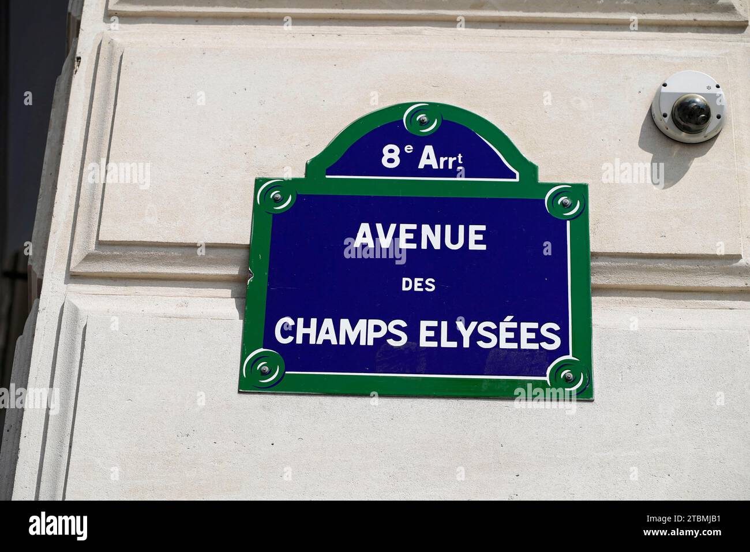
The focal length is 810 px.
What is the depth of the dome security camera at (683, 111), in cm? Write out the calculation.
Edges: (650, 108), (726, 108)
Real span ≈ 25.1 cm
Span in pixels = 726 − 650 = 76 px
Distance = focal length × real span / span in pixels = 810 × 25.1 / 76 = 267.5 cm
